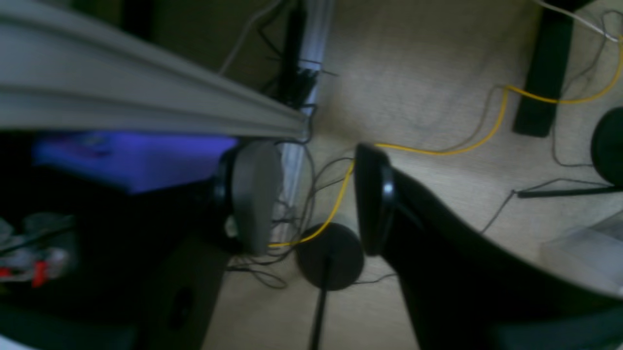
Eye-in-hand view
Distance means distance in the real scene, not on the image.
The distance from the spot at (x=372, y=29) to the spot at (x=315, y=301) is 83.4 centimeters.
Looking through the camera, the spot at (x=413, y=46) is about 73.4 centimeters away.
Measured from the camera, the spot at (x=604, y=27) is 66.7 centimeters away.
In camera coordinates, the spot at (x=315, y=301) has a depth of 85.4 centimeters.
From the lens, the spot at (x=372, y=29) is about 74.2 centimeters away.
